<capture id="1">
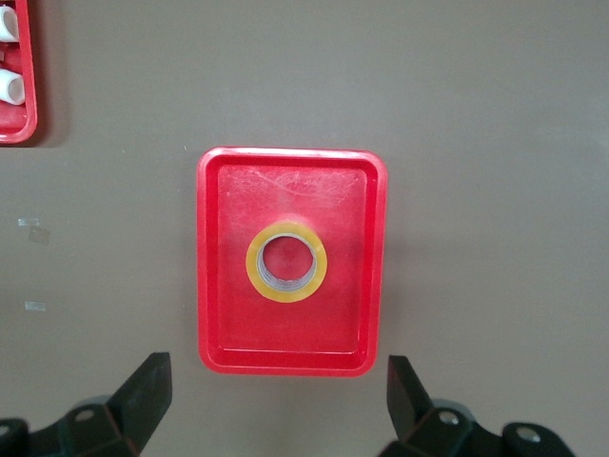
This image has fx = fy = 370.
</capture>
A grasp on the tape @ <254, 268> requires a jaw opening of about eleven centimetres.
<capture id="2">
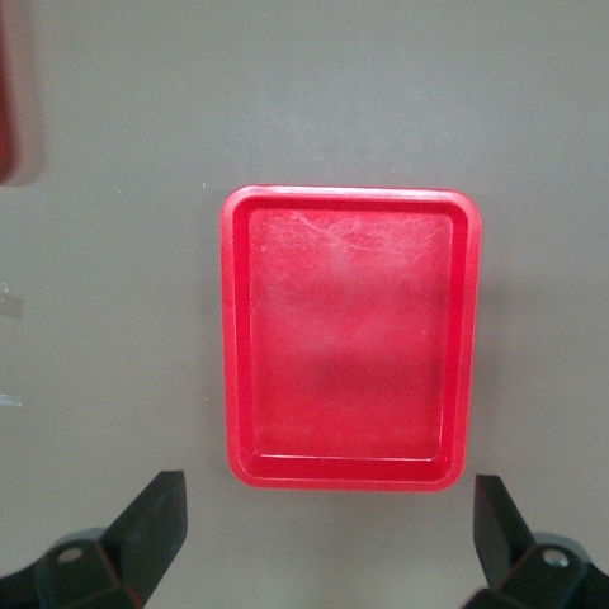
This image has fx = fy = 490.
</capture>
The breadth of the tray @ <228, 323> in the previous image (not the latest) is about twenty-six centimetres.
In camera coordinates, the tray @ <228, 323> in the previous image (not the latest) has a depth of fifty-seven centimetres.
